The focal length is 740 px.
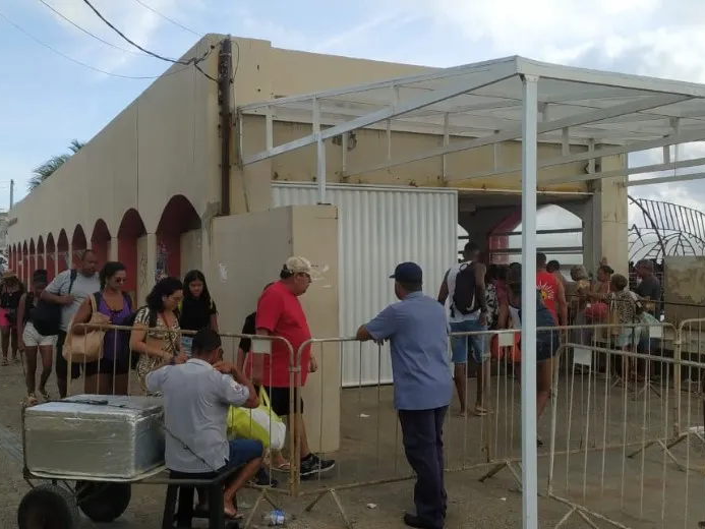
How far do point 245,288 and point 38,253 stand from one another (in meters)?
21.0

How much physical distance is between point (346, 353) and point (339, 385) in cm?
258

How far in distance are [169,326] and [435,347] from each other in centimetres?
222

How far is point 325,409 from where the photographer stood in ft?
21.3

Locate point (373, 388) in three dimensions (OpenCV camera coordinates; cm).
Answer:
(28, 160, 962)

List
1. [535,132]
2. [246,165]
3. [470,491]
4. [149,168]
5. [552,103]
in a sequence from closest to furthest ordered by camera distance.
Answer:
1. [535,132]
2. [470,491]
3. [552,103]
4. [246,165]
5. [149,168]

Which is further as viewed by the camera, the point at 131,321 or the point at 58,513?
the point at 131,321

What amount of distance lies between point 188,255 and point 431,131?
4136 mm

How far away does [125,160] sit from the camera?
13.4m

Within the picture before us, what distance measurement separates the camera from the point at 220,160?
349 inches

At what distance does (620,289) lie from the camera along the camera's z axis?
1011cm

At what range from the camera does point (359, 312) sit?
958cm

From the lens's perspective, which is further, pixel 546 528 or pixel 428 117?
pixel 428 117

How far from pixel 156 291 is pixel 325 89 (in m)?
4.67

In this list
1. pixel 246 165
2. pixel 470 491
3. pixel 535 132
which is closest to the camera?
pixel 535 132

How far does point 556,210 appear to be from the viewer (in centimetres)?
1286

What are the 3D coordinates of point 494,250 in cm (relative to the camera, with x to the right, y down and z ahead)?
(293, -28, 1528)

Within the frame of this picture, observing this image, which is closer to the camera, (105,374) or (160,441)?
(160,441)

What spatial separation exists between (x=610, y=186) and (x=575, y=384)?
3690 mm

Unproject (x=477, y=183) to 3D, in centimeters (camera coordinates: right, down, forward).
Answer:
(180, -116, 1069)

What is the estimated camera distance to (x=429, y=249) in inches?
396

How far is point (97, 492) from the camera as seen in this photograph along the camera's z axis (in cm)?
491

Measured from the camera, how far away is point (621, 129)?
939cm
